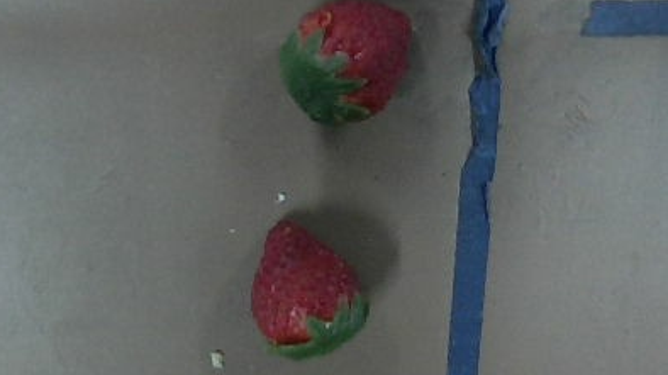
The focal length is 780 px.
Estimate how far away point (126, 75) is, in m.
0.221
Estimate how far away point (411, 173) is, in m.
0.232
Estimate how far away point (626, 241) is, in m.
0.240
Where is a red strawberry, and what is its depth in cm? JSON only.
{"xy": [311, 311], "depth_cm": 20.9}
